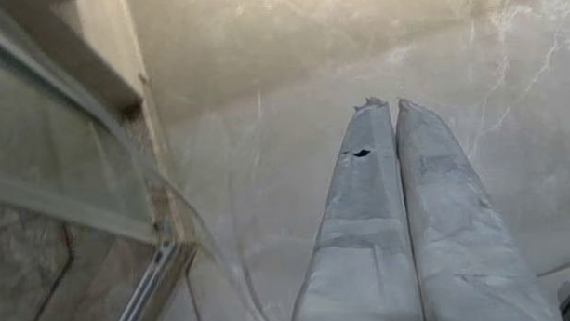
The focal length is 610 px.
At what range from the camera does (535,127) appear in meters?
0.704

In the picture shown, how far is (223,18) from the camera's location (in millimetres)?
776

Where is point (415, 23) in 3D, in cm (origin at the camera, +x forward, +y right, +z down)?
(74.9, 16.4, -17.3)

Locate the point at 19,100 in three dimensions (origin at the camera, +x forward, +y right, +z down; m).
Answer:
(0.466, -0.197, -0.045)

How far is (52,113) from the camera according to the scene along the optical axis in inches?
20.38

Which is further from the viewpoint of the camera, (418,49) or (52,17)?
(418,49)

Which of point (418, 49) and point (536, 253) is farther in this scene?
point (418, 49)

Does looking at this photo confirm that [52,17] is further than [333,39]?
No

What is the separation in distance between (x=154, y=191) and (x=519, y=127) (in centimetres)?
43.3

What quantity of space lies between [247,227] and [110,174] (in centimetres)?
17.9

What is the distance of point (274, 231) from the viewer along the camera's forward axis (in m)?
0.705

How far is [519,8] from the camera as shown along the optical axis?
740mm

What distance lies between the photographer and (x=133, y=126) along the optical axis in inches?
27.77

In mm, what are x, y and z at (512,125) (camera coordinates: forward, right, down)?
(707, 274, -43)

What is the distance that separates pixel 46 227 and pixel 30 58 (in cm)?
27.4

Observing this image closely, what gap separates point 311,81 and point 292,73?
0.086 feet

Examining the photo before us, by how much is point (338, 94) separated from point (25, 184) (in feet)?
1.361

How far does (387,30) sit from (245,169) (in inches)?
9.78

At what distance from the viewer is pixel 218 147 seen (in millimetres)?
736

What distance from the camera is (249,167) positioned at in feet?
2.385

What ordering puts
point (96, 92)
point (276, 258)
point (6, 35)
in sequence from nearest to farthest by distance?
point (6, 35), point (96, 92), point (276, 258)

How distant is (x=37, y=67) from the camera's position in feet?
1.644

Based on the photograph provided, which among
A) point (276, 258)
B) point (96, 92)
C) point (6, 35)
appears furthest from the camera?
point (276, 258)
